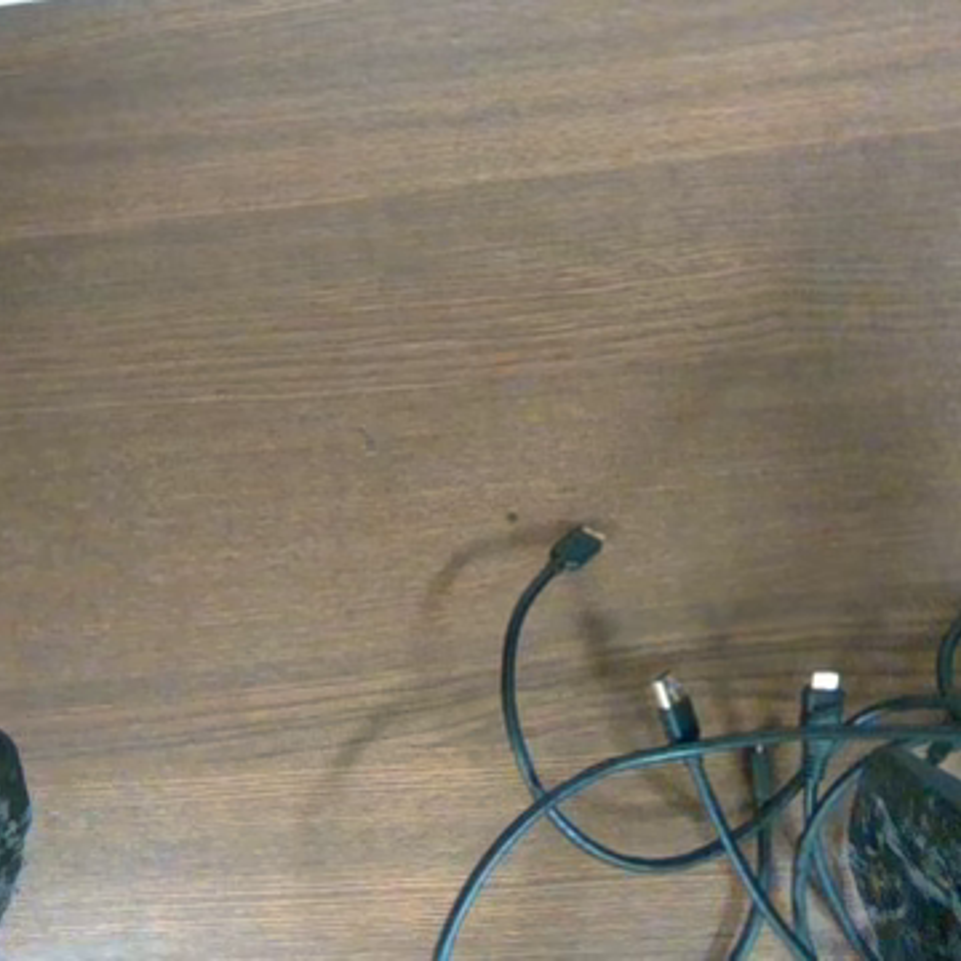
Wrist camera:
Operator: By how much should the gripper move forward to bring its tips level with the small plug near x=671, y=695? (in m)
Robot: 0.234 metres.
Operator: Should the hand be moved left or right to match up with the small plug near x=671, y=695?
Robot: Right.
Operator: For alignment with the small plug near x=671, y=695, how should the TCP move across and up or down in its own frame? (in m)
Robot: Right: 0.096 metres and down: 0.183 metres.
